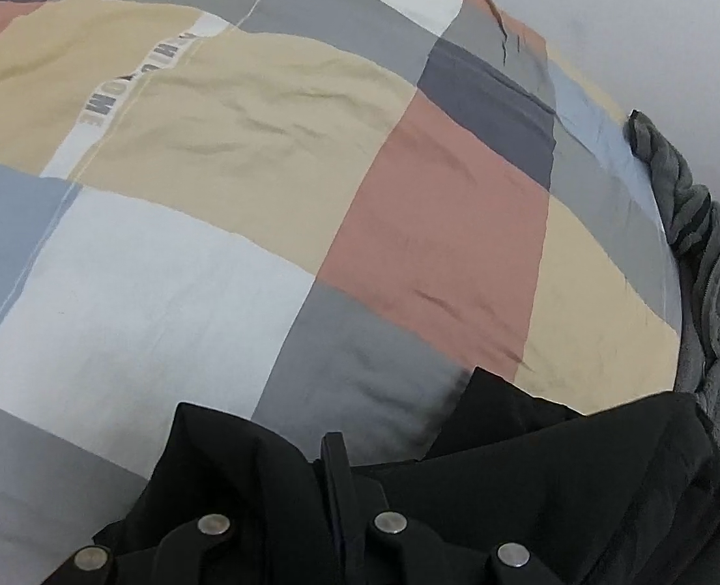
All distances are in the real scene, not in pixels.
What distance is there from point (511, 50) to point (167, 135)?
1.590ft

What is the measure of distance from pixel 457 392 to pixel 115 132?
0.306 meters

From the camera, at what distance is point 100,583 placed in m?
0.047

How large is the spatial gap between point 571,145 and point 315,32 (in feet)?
1.109

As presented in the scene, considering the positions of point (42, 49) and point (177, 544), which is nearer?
point (177, 544)

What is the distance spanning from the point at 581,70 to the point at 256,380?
0.733 meters

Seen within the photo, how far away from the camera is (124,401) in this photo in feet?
0.624

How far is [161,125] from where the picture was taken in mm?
247

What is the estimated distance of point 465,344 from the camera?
289 millimetres

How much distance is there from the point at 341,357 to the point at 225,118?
0.191 m

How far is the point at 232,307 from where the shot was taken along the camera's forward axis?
231mm

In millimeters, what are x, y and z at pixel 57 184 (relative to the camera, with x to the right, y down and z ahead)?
(-196, -81, 206)

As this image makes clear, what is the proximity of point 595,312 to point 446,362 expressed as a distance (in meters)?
0.210

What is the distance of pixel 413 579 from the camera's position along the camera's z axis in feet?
0.200

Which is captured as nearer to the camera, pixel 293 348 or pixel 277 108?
pixel 293 348

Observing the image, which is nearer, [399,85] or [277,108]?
[277,108]

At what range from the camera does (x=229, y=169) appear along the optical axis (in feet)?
0.840

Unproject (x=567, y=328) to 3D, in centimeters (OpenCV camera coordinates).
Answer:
(19.8, 2.8, 34.4)

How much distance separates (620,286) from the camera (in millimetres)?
404

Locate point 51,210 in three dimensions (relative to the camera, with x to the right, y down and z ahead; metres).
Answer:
(-0.195, -0.061, 0.201)

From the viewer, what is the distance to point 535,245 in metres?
0.357
